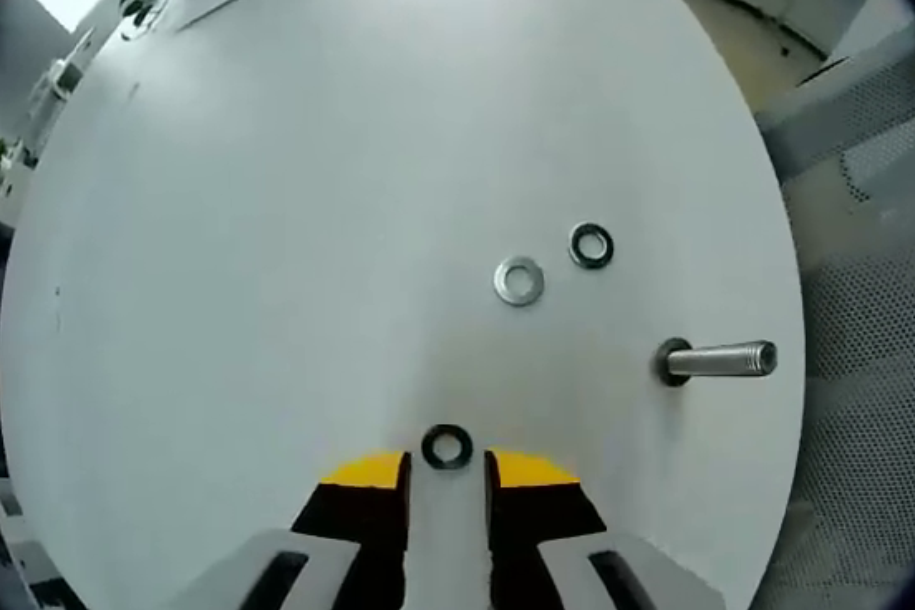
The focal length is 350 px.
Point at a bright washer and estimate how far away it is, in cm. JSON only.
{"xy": [518, 282], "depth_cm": 13.4}
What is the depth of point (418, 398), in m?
0.13
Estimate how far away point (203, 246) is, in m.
0.16
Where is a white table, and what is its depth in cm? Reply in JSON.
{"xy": [257, 226], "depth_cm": 15.6}
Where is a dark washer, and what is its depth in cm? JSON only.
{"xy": [448, 446], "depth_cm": 12.5}
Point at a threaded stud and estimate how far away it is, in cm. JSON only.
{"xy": [715, 360], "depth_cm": 8.1}
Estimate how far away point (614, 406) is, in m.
0.12
